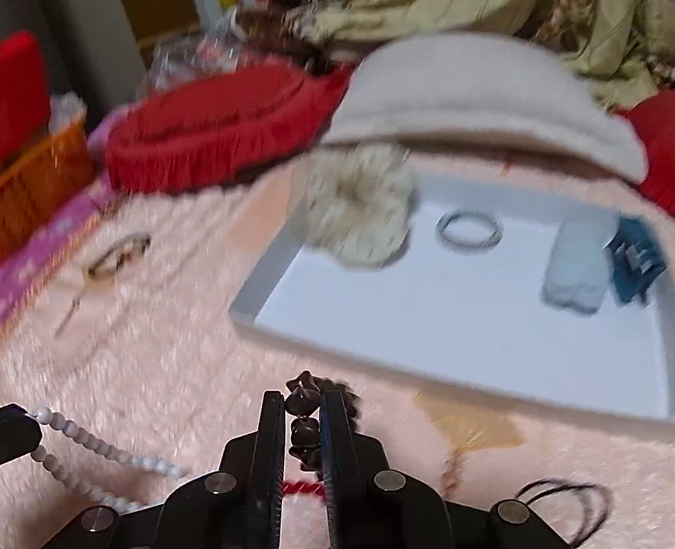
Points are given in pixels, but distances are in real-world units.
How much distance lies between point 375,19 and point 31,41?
69.0 centimetres

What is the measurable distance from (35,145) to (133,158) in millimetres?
198

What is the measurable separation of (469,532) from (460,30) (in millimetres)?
865

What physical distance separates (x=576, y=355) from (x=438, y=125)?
0.287 m

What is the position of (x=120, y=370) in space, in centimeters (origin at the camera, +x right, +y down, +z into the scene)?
(-17.6, 7.7, 28.4)

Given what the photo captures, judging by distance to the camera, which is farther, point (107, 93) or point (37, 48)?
point (107, 93)

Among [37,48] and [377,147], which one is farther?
[37,48]

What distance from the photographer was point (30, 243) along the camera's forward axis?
1.567 feet

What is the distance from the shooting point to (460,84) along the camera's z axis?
16.10 inches

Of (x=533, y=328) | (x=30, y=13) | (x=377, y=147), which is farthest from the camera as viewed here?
(x=30, y=13)

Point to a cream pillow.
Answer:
(478,102)

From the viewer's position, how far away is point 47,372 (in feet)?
0.951

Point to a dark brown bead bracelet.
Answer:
(304, 413)

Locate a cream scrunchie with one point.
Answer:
(361,212)

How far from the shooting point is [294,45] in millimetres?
825

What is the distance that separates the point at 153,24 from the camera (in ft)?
3.780

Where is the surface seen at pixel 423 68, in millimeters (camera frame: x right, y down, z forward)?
(110, -252, 438)

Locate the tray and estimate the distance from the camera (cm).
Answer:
(452, 381), 21.8 cm

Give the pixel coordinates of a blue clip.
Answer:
(637, 257)

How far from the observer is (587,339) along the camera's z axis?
0.250 metres

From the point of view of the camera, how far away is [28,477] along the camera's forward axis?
212mm

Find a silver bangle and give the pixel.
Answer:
[468, 230]

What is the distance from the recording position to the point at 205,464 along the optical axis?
22.3 centimetres
